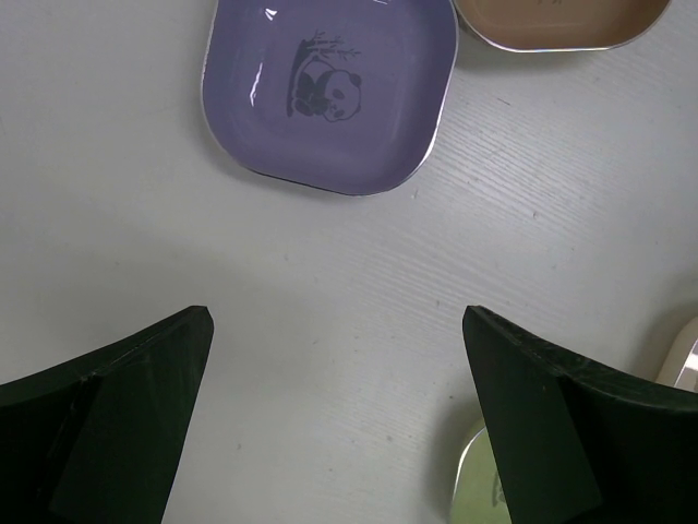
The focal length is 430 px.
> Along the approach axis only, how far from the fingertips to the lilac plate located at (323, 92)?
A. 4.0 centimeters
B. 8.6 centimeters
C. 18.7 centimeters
C
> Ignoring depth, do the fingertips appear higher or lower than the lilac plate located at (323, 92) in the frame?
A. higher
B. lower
B
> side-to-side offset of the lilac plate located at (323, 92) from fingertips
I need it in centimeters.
1.3 centimeters left
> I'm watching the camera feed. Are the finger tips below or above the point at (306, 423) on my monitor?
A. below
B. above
B
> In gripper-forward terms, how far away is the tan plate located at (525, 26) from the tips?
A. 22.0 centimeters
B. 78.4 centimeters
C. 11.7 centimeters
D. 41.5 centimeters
A
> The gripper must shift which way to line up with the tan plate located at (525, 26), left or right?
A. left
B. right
B
